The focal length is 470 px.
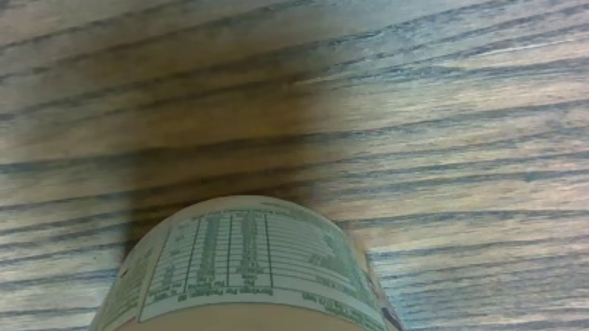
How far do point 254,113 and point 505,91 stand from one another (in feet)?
0.187

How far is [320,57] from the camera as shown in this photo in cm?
10.7

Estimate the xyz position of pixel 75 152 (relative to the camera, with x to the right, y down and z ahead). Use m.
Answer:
(-0.052, -0.003, 0.107)

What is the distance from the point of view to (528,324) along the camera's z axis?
0.433 feet

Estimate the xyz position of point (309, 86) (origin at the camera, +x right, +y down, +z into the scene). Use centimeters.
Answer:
(0.3, -1.8, 10.9)

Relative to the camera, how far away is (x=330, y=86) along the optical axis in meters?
0.109

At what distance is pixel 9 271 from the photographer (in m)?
0.113

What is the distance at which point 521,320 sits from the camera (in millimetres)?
131

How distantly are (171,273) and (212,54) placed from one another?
0.049 meters

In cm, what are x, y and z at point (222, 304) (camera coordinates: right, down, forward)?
(-1.1, 2.1, 7.0)

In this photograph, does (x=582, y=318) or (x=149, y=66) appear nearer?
(x=149, y=66)

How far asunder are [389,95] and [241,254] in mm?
52

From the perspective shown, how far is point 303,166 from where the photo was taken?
4.48 inches

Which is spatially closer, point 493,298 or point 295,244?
point 295,244

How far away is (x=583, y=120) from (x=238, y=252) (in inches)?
3.44

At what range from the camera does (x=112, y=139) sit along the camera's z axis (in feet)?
0.351

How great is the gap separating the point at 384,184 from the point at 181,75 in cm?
5.4

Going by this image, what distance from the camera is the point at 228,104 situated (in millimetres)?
108

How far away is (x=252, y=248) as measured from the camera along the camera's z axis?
0.087m

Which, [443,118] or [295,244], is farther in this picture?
[443,118]

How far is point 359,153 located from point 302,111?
0.017 meters
